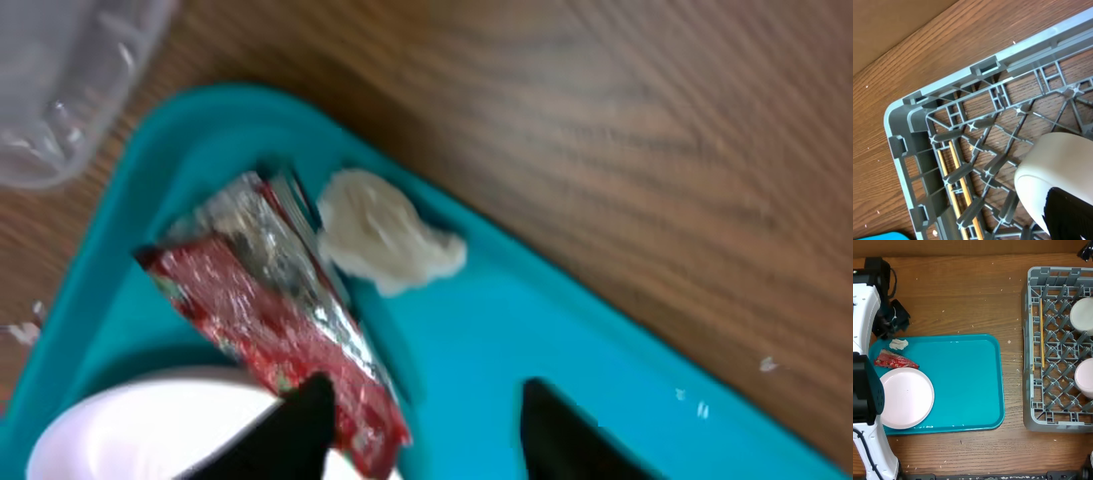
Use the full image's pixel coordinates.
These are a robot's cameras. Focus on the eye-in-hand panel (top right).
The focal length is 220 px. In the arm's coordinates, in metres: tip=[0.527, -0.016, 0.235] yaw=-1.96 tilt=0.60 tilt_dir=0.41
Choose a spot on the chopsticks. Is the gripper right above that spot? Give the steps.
Chopsticks: at (953, 199)
Spot straight below the gripper: (1015, 140)
Offset right in the picture ≈ -0.088 m
Offset up in the picture ≈ -0.096 m
Picture right, in the arm's axes = (cos(yaw), sin(yaw)) = (cos(-1.96), sin(-1.96)) = (-0.379, -0.925)
Picture up, in the arm's axes = (-sin(yaw), cos(yaw)) = (0.925, -0.379)
Move = offset right × picture right + offset up × picture up = -0.088 × (-0.379, -0.925) + (-0.096) × (0.925, -0.379) = (-0.055, 0.118) m
Goal = tip + move = (0.527, -0.016) + (-0.055, 0.118) = (0.472, 0.102) m
Length of the move = √((-0.055)² + 0.118²) = 0.130 m
Lined up (within 0.02 m)? 0.130 ≥ 0.02, so no
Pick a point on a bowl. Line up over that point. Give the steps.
Bowl: at (1083, 177)
Spot straight below the gripper: (1015, 140)
Offset right in the picture ≈ 0.067 m
Offset up in the picture ≈ -0.014 m
Picture right, in the arm's axes = (cos(yaw), sin(yaw)) = (cos(-1.96), sin(-1.96)) = (-0.379, -0.925)
Picture up, in the arm's axes = (-sin(yaw), cos(yaw)) = (0.925, -0.379)
Move = offset right × picture right + offset up × picture up = 0.067 × (-0.379, -0.925) + (-0.014) × (0.925, -0.379) = (-0.038, -0.057) m
Goal = tip + move = (0.527, -0.016) + (-0.038, -0.057) = (0.489, -0.073) m
Length of the move = √((-0.038)² + (-0.057)²) = 0.069 m
Lined up to begin with (within 0.02 m)? 0.069 ≥ 0.02, so no
